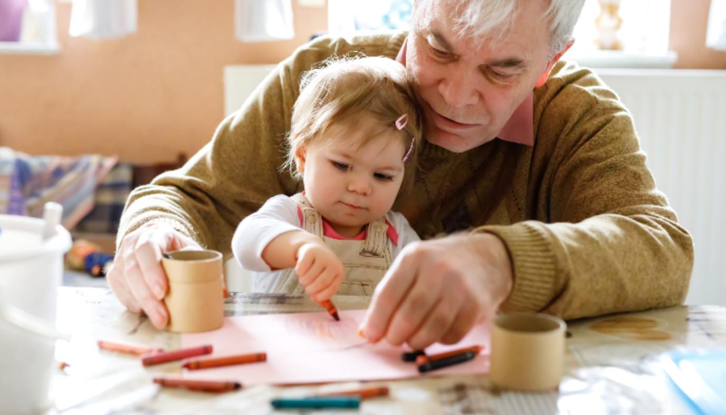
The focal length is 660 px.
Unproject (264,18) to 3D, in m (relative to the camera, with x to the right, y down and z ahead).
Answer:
(-0.37, -0.71, 2.49)

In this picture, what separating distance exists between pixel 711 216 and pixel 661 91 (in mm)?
513

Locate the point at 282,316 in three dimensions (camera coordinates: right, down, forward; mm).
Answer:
(-111, 150, 914)

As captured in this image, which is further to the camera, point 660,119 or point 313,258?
point 660,119

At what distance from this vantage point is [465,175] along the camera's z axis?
4.69ft

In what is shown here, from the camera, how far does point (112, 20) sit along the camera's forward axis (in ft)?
8.54

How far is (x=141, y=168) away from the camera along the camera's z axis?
117 inches

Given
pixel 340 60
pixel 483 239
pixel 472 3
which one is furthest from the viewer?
pixel 340 60

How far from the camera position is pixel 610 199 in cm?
113

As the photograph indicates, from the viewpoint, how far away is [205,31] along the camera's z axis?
286 centimetres

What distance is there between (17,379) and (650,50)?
2718 mm

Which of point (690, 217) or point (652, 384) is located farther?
point (690, 217)

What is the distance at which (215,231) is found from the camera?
4.54 feet

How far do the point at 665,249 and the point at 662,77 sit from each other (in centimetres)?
162

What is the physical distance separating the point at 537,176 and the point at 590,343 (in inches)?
24.3

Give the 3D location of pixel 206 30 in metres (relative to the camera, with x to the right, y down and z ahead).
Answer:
(-0.68, -0.76, 2.86)

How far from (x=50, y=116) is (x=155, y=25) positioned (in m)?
0.69

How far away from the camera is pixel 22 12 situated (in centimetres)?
308

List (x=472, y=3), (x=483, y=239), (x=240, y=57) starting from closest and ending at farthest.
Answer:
1. (x=483, y=239)
2. (x=472, y=3)
3. (x=240, y=57)

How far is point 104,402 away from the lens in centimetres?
65

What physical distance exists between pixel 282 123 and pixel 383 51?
0.28 m

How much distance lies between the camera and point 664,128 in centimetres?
242

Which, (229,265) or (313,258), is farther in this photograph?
(229,265)
